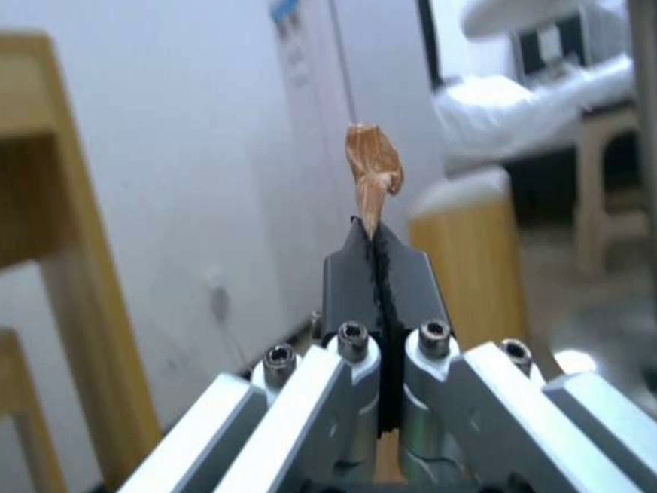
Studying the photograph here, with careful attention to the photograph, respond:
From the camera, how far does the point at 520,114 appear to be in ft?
6.593

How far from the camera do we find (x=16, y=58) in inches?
20.60

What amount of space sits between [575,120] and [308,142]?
1.435 metres

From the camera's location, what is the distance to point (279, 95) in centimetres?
172.7

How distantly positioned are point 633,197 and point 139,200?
6.659ft

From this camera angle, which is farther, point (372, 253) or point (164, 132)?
point (164, 132)

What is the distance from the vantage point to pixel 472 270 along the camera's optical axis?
3.115ft

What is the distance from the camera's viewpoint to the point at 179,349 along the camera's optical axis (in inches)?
53.48

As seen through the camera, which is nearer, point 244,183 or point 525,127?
point 244,183

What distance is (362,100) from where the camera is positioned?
1.218 metres

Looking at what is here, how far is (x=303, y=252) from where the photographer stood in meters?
1.765

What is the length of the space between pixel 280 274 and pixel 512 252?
100.9 cm

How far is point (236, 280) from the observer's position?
1.504 meters

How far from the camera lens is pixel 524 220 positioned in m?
2.129

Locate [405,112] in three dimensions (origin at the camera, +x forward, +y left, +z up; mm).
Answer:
(1386, -294, 383)

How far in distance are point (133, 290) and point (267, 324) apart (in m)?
0.536

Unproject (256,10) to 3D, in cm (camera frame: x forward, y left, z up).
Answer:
(165.3, 32.7, 80.3)

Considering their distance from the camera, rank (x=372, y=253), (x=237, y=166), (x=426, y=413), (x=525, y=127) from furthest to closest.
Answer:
(x=525, y=127) → (x=237, y=166) → (x=372, y=253) → (x=426, y=413)

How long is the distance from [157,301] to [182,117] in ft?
1.720

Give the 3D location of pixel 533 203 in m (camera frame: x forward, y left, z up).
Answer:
(2.082, -1.193, 0.185)

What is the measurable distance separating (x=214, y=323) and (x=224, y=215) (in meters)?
0.322

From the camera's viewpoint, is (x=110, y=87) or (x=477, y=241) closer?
(x=477, y=241)

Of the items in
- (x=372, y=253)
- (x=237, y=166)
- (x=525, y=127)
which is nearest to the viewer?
(x=372, y=253)
